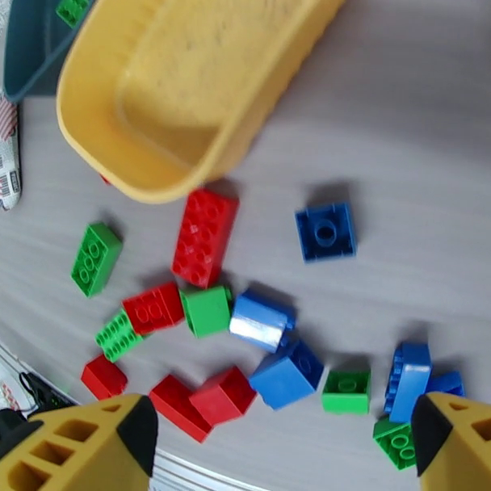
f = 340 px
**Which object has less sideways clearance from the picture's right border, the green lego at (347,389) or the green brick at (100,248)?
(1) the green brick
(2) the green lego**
2

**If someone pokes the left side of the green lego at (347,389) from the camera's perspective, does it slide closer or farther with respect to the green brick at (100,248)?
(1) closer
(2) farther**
2

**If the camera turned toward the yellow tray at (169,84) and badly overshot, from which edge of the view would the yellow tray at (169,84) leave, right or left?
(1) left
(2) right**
2

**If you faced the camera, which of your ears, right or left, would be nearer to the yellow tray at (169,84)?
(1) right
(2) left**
1

